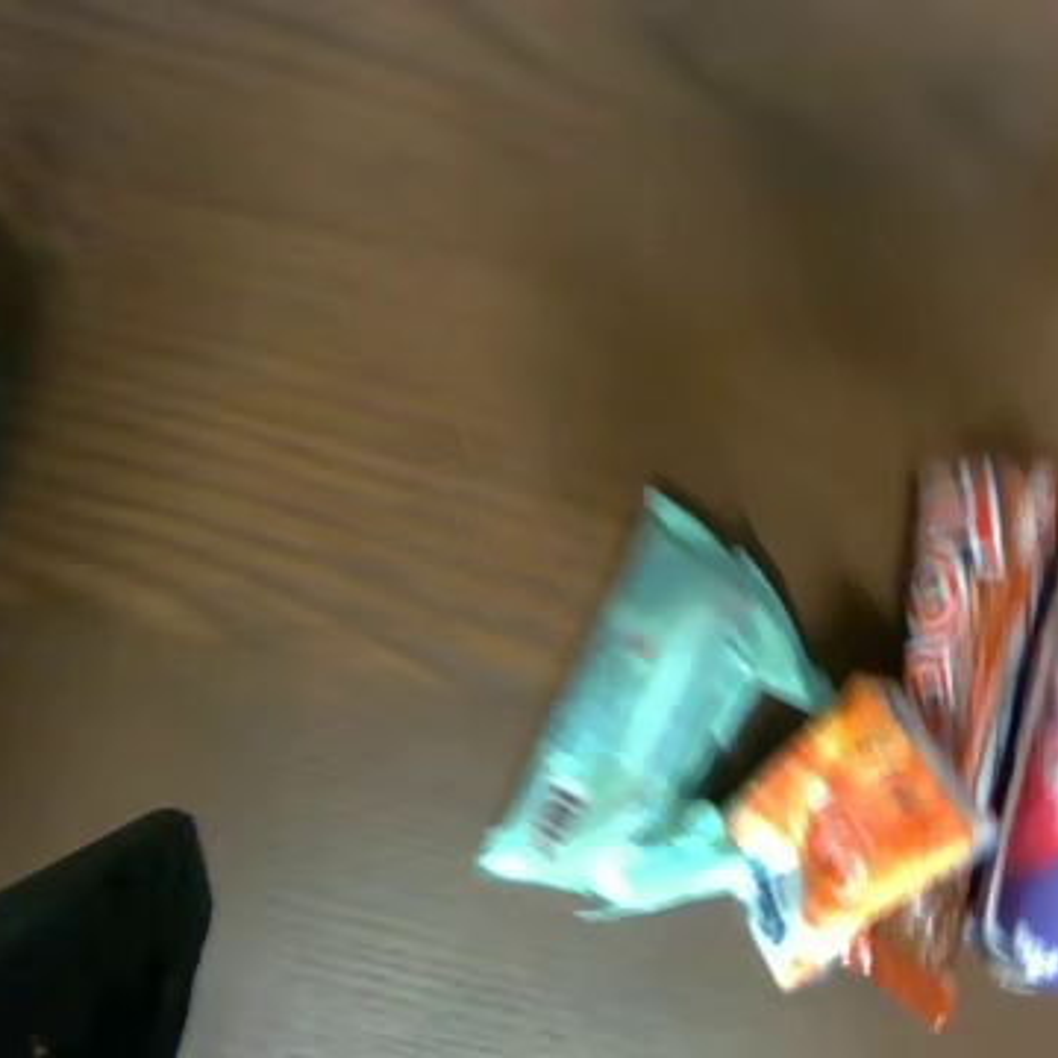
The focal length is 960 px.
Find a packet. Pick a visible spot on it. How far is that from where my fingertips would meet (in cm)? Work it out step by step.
Where the fingertips would meet: at (639, 868), depth ≈ 9.5 cm
Packet: at (856, 824), depth ≈ 25.3 cm
Forward = object depth - fingertip depth = 25.3 - 9.5 = 15.8 cm
Right of the fingertips ≈ 5.6 cm
Down from the fingertips ≈ 4.4 cm
Distance = √(forward² + right² + down²) = √(15.8² + 5.6² + 4.4²) = 17.3 cm
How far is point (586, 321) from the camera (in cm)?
32.9
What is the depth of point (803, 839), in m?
0.262
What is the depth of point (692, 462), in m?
0.324
